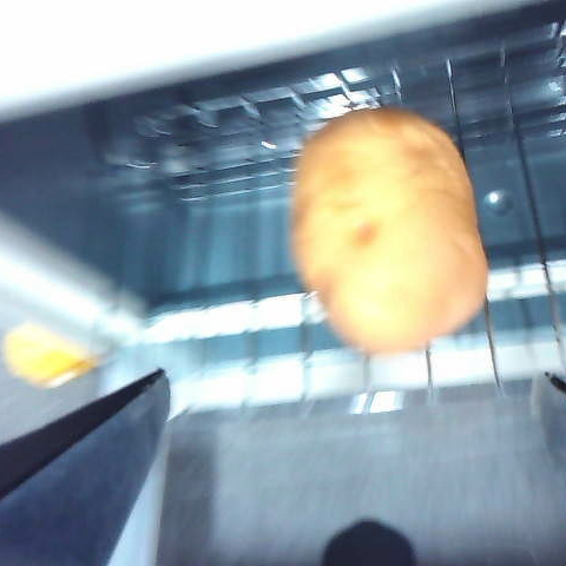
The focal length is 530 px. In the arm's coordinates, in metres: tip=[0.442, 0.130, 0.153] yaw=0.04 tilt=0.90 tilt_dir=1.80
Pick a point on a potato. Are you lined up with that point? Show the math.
Potato: pixel (388, 230)
Spot straight below the gripper: (422, 474)
Offset right in the picture ≈ 0.007 m (measured in the arm's xy plane; from this camera angle, the point appears left of the landing spot)
Offset up in the picture ≈ 0.050 m
Picture right, in the arm's axes = (cos(yaw), sin(yaw)) = (cos(0.04), sin(0.04)) = (0.999, 0.040)
Picture up, in the arm's axes = (-sin(yaw), cos(yaw)) = (-0.040, 0.999)
Move = offset right · picture right + offset up · picture up = 0.007 · (0.999, 0.040) + 0.050 · (-0.040, 0.999) = (0.005, 0.050) m
New position = tip + move = (0.442, 0.130) + (0.005, 0.050) = (0.447, 0.180) m
Distance to move = √(0.005² + 0.050²) = 0.050 m
Lined up (within 0.02 m)? 0.050 ≥ 0.02, so no
